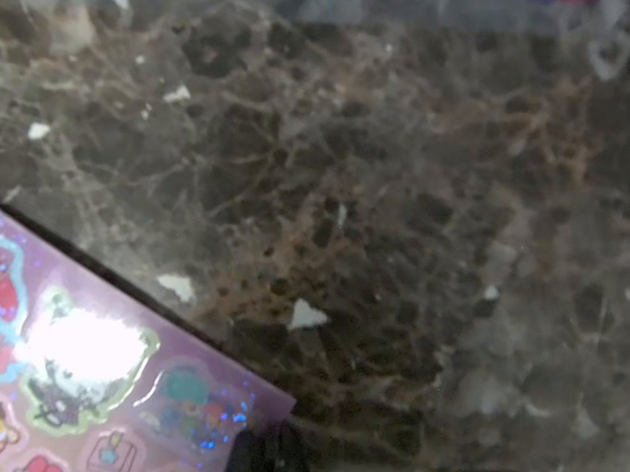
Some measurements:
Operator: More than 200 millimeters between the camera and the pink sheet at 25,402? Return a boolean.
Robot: false
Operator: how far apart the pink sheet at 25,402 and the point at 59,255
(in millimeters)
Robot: 33 millimeters
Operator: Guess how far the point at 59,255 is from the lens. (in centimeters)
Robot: 8.5 centimeters
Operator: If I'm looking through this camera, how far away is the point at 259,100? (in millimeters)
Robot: 82 millimeters
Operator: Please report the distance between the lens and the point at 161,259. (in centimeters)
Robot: 8.8 centimeters
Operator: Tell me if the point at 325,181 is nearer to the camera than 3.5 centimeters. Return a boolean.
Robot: false
